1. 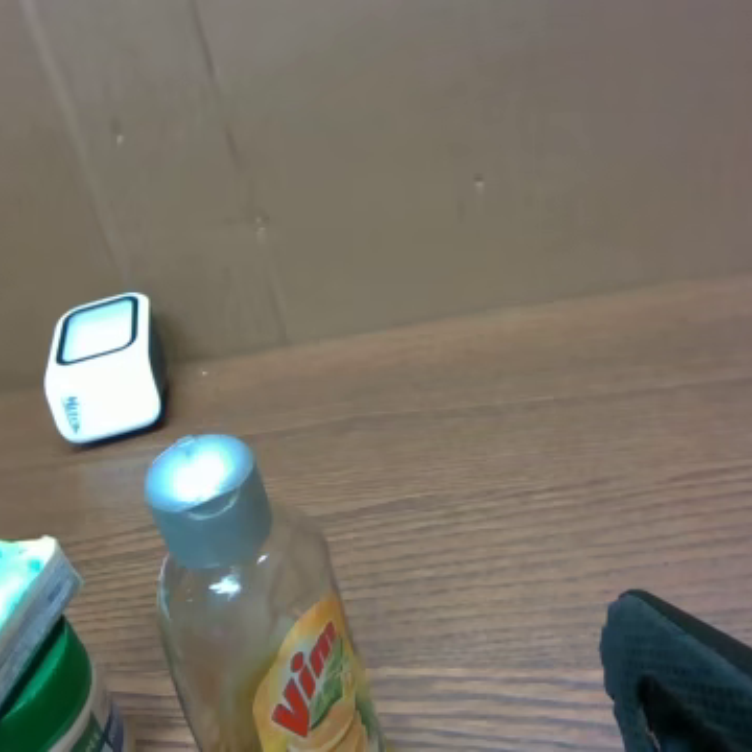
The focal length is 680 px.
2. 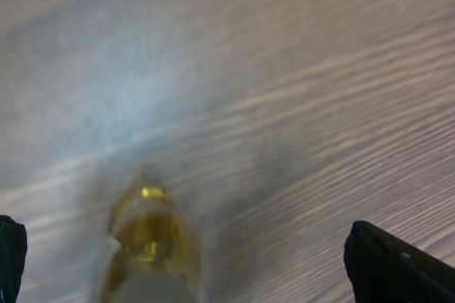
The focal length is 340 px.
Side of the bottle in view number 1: left.
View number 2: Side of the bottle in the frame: left.
